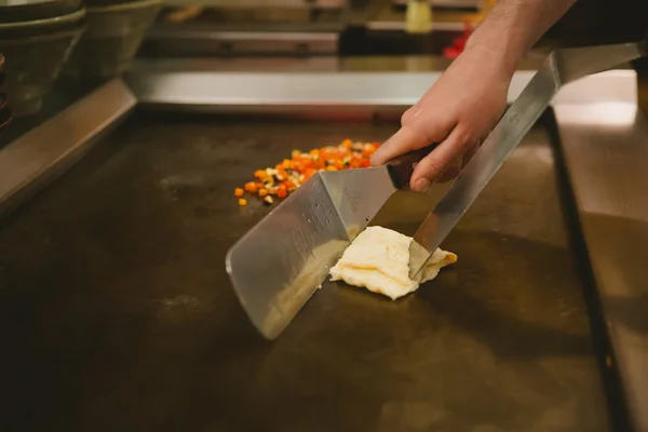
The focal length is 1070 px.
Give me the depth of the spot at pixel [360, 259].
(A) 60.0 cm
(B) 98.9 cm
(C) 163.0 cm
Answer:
B
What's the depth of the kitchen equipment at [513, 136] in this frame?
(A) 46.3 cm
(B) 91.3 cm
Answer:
B
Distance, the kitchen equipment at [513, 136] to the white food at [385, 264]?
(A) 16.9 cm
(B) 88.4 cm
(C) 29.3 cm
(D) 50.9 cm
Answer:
A
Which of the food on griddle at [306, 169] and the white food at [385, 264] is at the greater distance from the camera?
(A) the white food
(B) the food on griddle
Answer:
B
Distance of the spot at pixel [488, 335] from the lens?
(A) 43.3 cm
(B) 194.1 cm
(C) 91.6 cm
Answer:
C
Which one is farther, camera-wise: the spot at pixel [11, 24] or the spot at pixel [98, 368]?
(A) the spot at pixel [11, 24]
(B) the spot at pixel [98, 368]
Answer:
A
